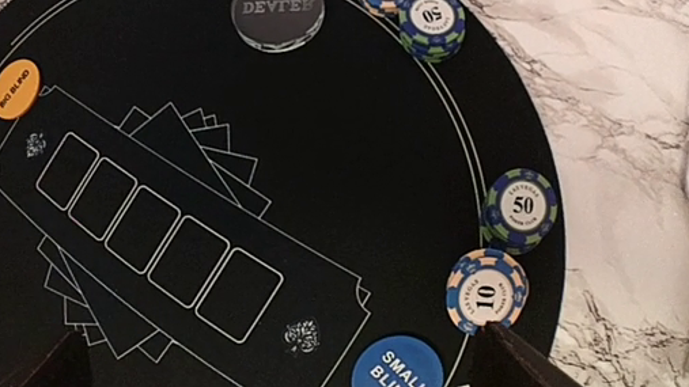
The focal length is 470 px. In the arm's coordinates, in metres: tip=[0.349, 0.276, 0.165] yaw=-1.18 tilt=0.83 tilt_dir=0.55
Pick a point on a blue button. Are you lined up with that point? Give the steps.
Blue button: at (400, 371)
Going straight down, the gripper lands at: (327, 320)
Error right in the image: about 0.038 m
Error up in the image: about -0.030 m
Image right, in the arm's axes = (cos(yaw), sin(yaw)) = (cos(-1.18), sin(-1.18)) = (0.381, -0.925)
Image up, in the arm's axes = (-sin(yaw), cos(yaw)) = (0.925, 0.381)
Move = error right * image right + error up * image up = 0.038 * (0.381, -0.925) + (-0.030) * (0.925, 0.381) = (-0.013, -0.047) m
Goal = tip + move = (0.349, 0.276) + (-0.013, -0.047) = (0.336, 0.229) m
Distance to move = sqrt((-0.013)^2 + (-0.047)^2) = 0.049 m
Lined up (within 0.02 m)? 0.049 >= 0.02, so no
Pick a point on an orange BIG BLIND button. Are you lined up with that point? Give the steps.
Orange BIG BLIND button: at (15, 87)
Going straight down, the gripper lands at: (327, 320)
Error right in the image: about -0.227 m
Error up in the image: about 0.155 m
Image right, in the arm's axes = (cos(yaw), sin(yaw)) = (cos(-1.18), sin(-1.18)) = (0.381, -0.925)
Image up, in the arm's axes = (-sin(yaw), cos(yaw)) = (0.925, 0.381)
Move = error right * image right + error up * image up = -0.227 * (0.381, -0.925) + 0.155 * (0.925, 0.381) = (0.057, 0.269) m
Goal = tip + move = (0.349, 0.276) + (0.057, 0.269) = (0.406, 0.545) m
Distance to move = sqrt(0.057^2 + 0.269^2) = 0.275 m
Lined up (within 0.02 m)? 0.275 >= 0.02, so no
